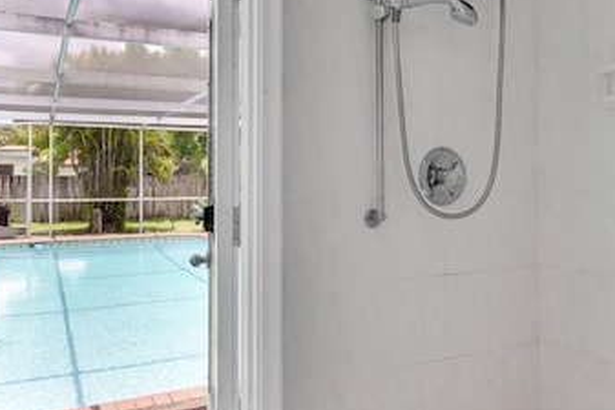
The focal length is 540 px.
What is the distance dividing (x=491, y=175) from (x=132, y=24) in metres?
2.81

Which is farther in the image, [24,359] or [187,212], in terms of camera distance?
[187,212]

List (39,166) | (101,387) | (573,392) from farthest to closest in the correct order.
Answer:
(39,166), (101,387), (573,392)

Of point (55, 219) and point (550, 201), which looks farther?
point (55, 219)

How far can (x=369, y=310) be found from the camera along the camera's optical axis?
1.47 meters

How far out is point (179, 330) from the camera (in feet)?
14.0

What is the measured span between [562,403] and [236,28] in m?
1.49

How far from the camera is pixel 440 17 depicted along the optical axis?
1530 mm

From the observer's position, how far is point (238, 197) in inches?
53.5

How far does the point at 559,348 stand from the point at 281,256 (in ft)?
3.22

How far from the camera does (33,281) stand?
235 inches

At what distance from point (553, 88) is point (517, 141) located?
0.20 meters

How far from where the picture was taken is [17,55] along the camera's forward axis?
4304 mm

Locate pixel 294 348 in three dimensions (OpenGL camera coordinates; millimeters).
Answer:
(-31, -364, -1380)

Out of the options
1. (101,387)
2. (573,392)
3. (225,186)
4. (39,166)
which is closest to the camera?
(225,186)

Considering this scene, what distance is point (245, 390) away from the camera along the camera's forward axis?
1335 millimetres

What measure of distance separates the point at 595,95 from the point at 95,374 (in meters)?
3.09

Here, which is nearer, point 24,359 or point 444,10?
point 444,10

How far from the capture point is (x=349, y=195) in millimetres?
1436

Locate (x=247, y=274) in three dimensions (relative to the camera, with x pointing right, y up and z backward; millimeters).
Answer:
(-145, -166, -1316)

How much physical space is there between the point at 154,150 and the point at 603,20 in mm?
9159

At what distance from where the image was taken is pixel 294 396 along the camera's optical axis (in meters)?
1.38

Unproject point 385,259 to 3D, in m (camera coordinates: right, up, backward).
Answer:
(0.22, -0.15, -1.49)
